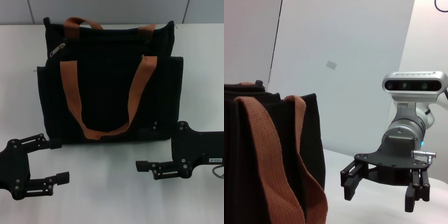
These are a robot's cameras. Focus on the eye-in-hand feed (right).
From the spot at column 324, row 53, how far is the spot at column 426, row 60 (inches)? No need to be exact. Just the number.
42
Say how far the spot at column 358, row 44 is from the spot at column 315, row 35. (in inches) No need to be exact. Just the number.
5
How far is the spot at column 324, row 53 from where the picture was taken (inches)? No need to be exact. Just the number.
35
